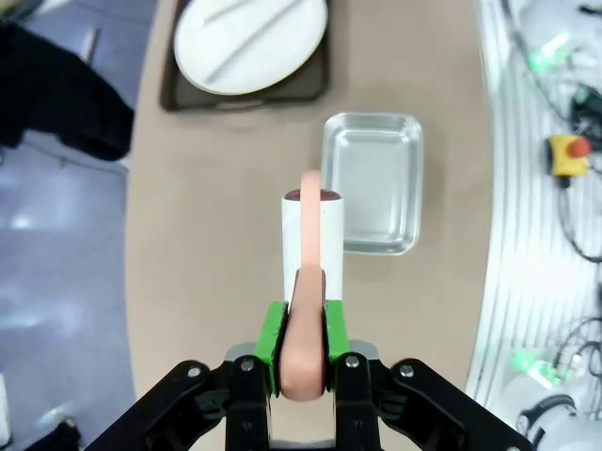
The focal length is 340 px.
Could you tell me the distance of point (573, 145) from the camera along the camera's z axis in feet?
1.544

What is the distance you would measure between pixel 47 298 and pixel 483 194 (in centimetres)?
224.1

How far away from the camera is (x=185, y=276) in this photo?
535mm

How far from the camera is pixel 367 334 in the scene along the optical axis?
48.7 centimetres

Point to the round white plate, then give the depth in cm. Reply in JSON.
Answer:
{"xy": [252, 42], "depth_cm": 48.7}

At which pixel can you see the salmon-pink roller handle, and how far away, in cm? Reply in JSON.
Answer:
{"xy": [306, 329], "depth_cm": 13.0}

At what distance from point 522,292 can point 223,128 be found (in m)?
0.636

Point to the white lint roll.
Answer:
[293,244]

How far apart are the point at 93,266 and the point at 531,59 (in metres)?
1.979

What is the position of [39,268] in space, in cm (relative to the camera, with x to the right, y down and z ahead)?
(-160.6, 22.9, 167.0)

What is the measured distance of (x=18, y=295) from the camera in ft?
5.683

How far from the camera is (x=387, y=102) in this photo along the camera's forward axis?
1.544 feet

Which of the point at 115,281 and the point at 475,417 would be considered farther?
the point at 115,281

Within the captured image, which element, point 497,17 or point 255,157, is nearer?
point 255,157

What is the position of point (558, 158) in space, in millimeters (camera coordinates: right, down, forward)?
(490, -138, 507)

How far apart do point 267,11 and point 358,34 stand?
0.156 m

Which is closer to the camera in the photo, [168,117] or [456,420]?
[456,420]

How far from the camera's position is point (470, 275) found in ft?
1.501

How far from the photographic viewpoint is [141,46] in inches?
58.48

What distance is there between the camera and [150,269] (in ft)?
1.794
